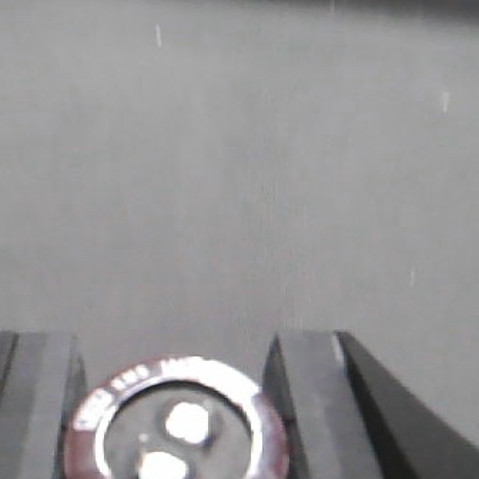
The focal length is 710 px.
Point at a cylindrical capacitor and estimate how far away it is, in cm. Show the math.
Location: (176, 454)
Edges: (64, 456), (287, 456)
Size in pixels = 287 - 64 = 223 px
Physical size ~ 2.7 cm
Depth = focal length * physical size / size in pixels = 710 * 2.7 / 223 = 8.6 cm
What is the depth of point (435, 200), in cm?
62.7
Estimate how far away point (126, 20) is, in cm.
80.9
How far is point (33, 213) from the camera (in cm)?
58.1
